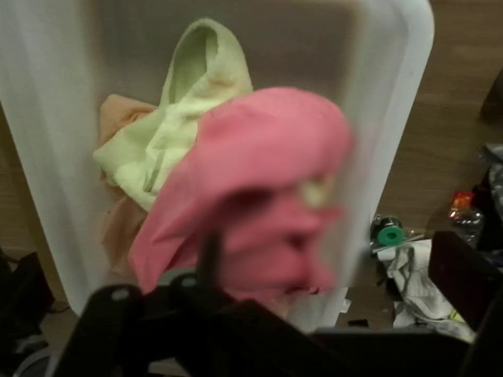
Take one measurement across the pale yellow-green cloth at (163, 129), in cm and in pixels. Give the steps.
Actual span ≈ 16.3 cm
Edges: (119, 186), (236, 38)
Span in the image = √((236 − 119)² + (186 − 38)²) = 189 px
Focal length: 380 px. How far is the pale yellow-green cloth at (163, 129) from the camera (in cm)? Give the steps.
Distance = focal length × actual span / span in the image = 380 × 16.3 / 189 = 32.8 cm
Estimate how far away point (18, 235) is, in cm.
89.2
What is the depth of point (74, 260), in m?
0.376
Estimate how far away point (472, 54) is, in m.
0.557
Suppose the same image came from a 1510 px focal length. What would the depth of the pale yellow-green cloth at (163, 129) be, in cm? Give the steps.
Distance = focal length × actual span / span in the image = 1510 × 16.3 / 189 = 130.2 cm
